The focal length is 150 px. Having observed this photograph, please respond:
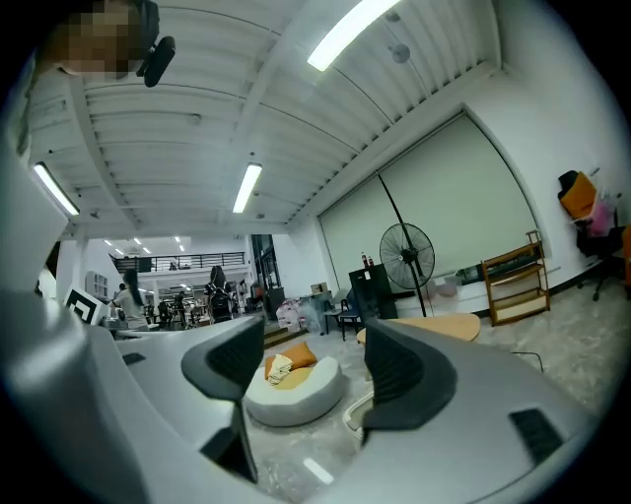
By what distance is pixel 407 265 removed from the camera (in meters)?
1.579

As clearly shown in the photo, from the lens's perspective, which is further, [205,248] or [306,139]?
[205,248]

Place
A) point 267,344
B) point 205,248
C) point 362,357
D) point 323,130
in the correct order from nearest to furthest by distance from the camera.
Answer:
point 362,357, point 323,130, point 267,344, point 205,248

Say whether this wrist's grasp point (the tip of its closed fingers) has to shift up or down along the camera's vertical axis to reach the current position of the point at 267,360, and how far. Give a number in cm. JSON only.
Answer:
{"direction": "down", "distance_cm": 122.2}

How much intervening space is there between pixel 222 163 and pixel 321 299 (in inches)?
116.21

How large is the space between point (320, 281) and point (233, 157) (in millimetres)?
2950

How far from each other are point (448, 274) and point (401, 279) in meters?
0.800

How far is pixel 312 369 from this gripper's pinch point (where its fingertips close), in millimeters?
1502

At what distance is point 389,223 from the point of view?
2.309m

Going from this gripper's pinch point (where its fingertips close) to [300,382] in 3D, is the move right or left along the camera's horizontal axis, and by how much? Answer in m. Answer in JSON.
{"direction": "left", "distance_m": 0.100}

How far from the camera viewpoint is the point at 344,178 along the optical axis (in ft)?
8.633

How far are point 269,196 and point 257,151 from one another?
115.2 centimetres

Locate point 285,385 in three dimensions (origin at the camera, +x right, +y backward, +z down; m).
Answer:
(-0.231, -0.964, 1.141)

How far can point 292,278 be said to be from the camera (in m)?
4.411

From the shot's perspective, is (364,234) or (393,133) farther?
(364,234)

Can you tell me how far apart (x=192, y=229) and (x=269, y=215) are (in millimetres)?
1867

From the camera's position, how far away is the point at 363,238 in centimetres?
274.0

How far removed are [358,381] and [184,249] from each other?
723.3cm

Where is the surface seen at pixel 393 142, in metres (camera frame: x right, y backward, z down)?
(1.235, -1.827, -1.631)

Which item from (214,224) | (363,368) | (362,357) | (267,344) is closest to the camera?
(363,368)

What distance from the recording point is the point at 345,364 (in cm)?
145.6

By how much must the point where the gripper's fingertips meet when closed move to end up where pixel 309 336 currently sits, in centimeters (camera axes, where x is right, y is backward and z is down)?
(-7.8, -267.0, 174.4)

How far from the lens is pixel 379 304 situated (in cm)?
174.1

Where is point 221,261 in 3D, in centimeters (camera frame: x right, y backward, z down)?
(-392.4, -575.5, 55.5)

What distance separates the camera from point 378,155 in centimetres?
206.0

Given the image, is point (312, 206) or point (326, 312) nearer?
point (326, 312)

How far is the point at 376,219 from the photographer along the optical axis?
249.9 cm
